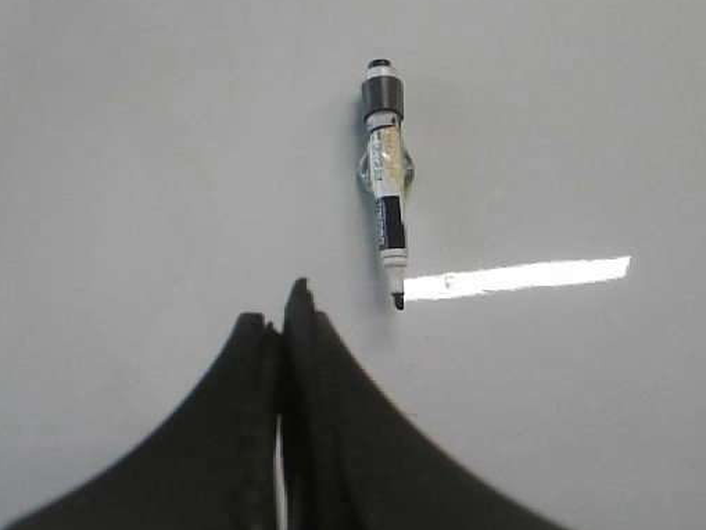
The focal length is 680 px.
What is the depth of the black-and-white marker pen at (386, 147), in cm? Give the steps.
Physical size ≈ 12.0 cm
Edge pixels: (386, 60), (386, 280)
Size in pixels = 280 - 60 = 220 px
Depth = focal length × physical size / size in pixels = 680 × 12.0 / 220 = 37.1 cm
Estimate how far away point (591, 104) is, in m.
0.380
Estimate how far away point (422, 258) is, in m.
0.371
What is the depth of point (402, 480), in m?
0.070
